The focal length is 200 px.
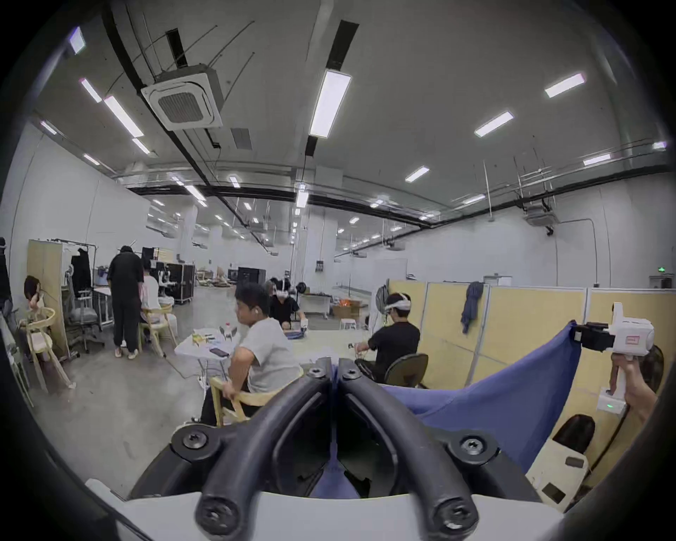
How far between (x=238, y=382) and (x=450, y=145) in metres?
6.48

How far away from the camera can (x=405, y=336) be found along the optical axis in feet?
5.01

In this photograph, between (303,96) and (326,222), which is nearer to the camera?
(303,96)

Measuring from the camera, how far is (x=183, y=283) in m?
4.97

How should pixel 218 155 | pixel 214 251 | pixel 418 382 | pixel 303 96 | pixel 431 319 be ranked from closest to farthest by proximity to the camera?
pixel 418 382 < pixel 431 319 < pixel 303 96 < pixel 218 155 < pixel 214 251

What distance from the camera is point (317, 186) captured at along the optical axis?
648.6 cm

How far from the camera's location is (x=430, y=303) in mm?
2375

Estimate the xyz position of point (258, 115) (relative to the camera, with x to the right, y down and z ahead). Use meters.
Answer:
(-2.045, -4.001, 3.835)

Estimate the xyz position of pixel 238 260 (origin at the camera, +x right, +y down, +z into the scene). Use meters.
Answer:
(-3.936, -0.460, 7.316)

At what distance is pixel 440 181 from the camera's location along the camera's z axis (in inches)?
250.34

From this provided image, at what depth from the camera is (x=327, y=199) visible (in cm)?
593.6

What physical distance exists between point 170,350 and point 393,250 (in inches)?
339.90

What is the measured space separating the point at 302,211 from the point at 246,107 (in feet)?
12.69

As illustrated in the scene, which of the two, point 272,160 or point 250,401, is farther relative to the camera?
point 272,160

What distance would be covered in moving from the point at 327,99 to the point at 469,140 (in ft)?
14.61

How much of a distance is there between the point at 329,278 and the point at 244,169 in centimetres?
457.7

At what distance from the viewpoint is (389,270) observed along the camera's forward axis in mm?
3617

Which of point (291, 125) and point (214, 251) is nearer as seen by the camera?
point (291, 125)

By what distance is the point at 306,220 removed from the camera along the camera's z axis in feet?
21.34

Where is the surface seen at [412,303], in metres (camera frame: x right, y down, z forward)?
(1.069, 0.455, 2.725)

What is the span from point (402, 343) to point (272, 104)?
5378 millimetres

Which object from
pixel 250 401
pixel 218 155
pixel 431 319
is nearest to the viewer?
pixel 250 401

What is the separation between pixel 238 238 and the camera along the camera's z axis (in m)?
7.34
